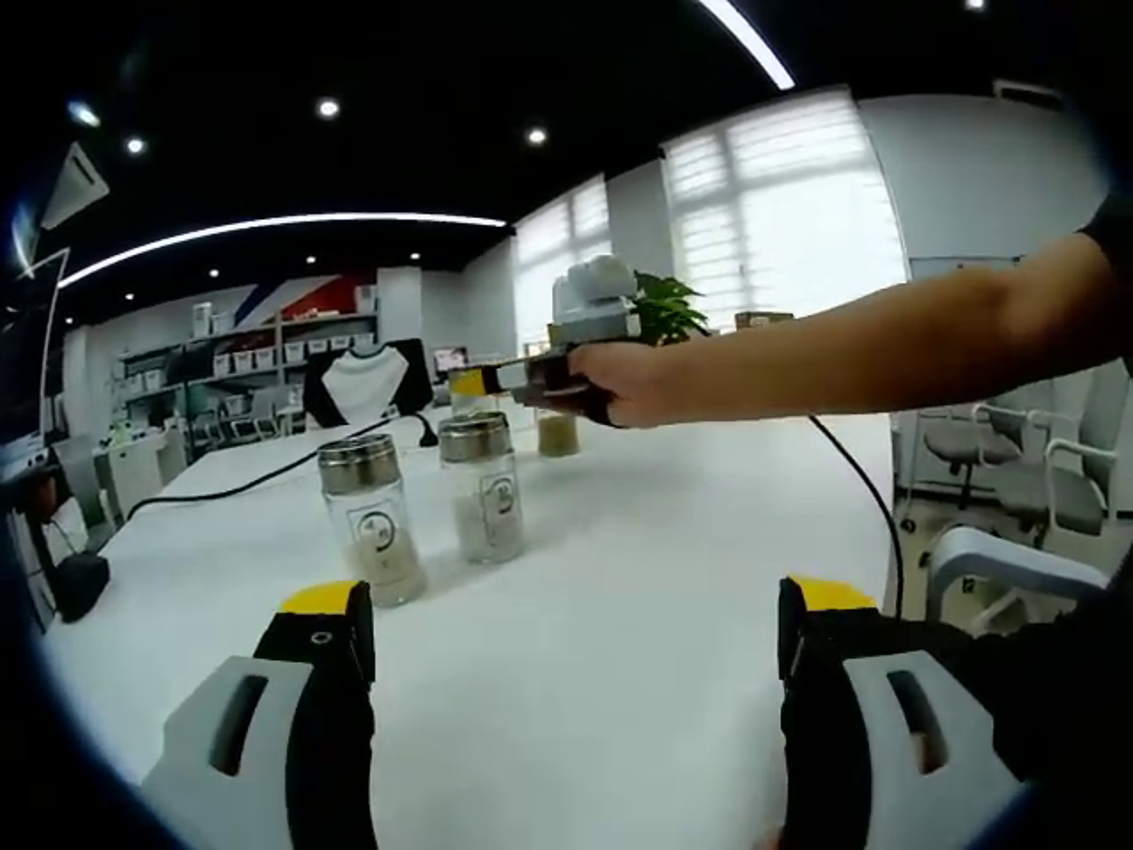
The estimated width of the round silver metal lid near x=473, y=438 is 2.5 centimeters.
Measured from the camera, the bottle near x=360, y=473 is 15.5 centimeters away.
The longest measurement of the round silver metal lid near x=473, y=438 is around 4.0 centimeters.
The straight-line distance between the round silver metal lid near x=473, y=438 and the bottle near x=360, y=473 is 6.8 centimeters.
